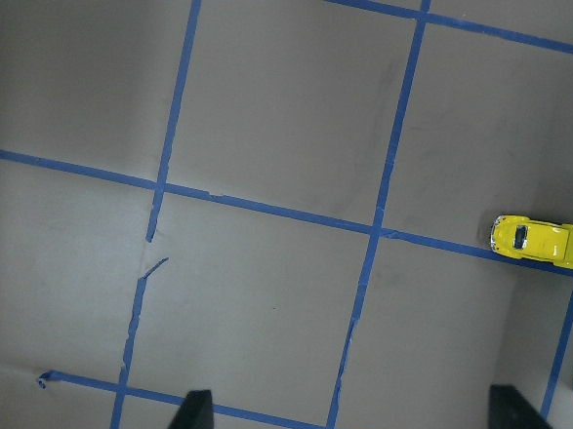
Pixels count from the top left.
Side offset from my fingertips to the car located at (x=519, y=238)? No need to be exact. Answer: Roughly 0.21m to the right for the car located at (x=519, y=238).
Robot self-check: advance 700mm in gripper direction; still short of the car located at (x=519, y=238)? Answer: No
